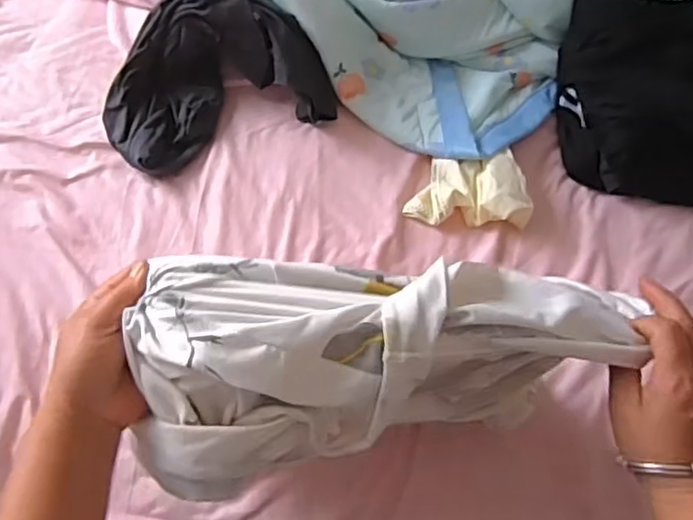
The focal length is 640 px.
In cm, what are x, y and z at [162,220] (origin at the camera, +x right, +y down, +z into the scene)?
(-20.2, -4.4, 69.0)

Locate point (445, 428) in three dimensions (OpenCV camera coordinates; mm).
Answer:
(90, 155, 617)

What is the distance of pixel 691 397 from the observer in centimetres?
44.6

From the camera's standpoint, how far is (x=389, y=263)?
707 millimetres

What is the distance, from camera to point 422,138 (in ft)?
2.54

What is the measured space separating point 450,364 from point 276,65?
0.39 metres

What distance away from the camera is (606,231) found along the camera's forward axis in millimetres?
767

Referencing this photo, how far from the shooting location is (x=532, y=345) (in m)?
0.46

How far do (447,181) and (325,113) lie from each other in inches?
6.42

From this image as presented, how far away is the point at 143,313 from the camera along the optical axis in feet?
1.36

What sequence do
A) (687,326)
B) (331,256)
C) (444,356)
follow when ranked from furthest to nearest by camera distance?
(331,256) → (444,356) → (687,326)

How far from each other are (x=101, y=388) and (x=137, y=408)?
0.03m

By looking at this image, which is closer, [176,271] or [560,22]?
[176,271]

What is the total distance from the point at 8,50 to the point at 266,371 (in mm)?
635

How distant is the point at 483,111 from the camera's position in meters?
0.80

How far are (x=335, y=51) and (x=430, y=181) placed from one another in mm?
193

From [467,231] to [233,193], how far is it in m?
0.27

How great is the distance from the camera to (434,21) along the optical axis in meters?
0.81

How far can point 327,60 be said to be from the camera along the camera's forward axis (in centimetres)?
75.1

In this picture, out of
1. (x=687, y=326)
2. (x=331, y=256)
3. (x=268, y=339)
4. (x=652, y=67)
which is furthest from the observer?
(x=652, y=67)

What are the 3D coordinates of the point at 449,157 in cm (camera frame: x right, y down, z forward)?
(11.9, -12.1, 75.2)

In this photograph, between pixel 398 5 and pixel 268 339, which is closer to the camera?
pixel 268 339
